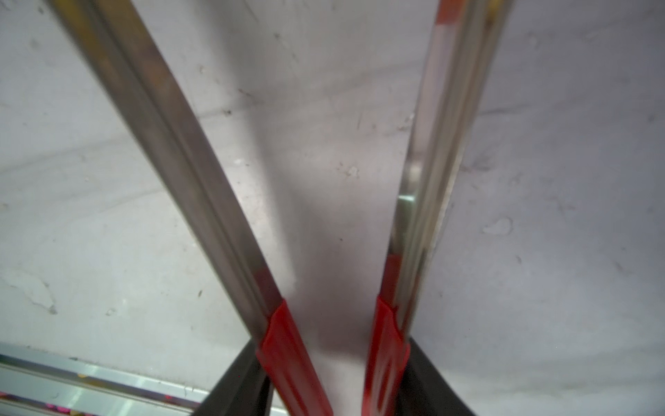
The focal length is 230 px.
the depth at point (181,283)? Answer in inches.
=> 3.9 inches
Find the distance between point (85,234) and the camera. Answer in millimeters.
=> 95 millimeters
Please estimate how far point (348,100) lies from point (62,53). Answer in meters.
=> 0.095 meters
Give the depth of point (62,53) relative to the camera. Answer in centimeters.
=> 7.6 centimeters
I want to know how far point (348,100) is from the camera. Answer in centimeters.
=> 7.5 centimeters
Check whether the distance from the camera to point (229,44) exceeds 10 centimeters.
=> No
